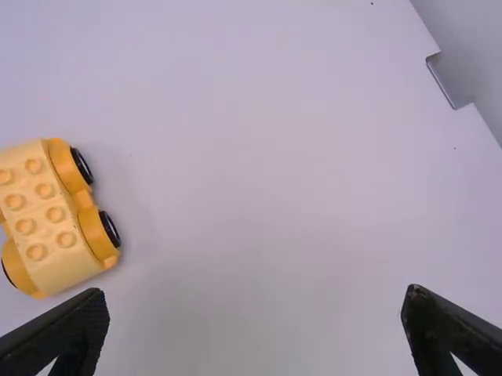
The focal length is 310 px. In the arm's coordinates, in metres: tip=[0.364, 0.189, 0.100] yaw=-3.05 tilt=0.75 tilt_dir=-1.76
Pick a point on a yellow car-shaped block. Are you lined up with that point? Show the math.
Yellow car-shaped block: at (63, 240)
Going straight down, the gripper lands at: (209, 287)
Offset right in the image: about -0.088 m
Offset up in the image: about 0.028 m
Image right, in the arm's axes = (cos(yaw), sin(yaw)) = (cos(-3.05), sin(-3.05)) = (-0.996, -0.091)
Image up, in the arm's axes = (-sin(yaw), cos(yaw)) = (0.091, -0.996)
Move = offset right * image right + offset up * image up = -0.088 * (-0.996, -0.091) + 0.028 * (0.091, -0.996) = (0.090, -0.020) m
Goal = tip + move = (0.364, 0.189) + (0.090, -0.020) = (0.454, 0.169) m
Length of the move = sqrt(0.090^2 + (-0.020)^2) = 0.092 m
Lined up (within 0.02 m)? 0.092 >= 0.02, so no
